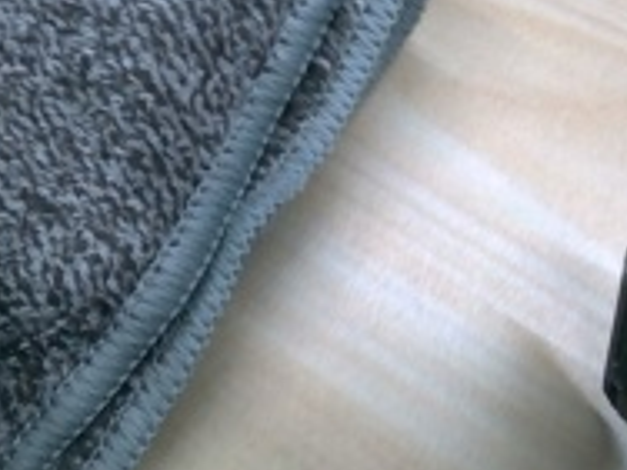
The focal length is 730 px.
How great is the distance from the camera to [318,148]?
0.298 feet

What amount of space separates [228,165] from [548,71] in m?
0.073

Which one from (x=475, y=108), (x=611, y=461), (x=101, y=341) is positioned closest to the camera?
(x=101, y=341)

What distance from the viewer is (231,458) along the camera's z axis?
9.8 cm

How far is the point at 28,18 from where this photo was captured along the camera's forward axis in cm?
8.5

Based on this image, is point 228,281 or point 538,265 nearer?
point 228,281

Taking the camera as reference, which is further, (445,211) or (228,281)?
(445,211)

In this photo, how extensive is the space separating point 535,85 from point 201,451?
0.276 ft

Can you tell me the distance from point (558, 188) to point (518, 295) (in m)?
0.021

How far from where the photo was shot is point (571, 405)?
107 millimetres

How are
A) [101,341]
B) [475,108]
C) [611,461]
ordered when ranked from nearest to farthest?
1. [101,341]
2. [611,461]
3. [475,108]

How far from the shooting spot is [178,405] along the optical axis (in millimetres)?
100

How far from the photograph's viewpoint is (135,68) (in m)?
0.086

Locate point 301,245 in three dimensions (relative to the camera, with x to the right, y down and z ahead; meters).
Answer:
(-0.002, 0.002, 0.113)

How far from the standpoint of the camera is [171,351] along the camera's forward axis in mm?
84

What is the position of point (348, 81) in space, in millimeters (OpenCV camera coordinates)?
(4, -19, 92)

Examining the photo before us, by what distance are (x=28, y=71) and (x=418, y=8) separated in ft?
0.173

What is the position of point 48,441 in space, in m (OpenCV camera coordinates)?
(-0.029, 0.023, 0.077)

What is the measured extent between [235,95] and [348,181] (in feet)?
0.115

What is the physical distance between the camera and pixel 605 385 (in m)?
0.107

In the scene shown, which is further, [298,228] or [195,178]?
[298,228]

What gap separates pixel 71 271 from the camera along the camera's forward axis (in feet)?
0.264
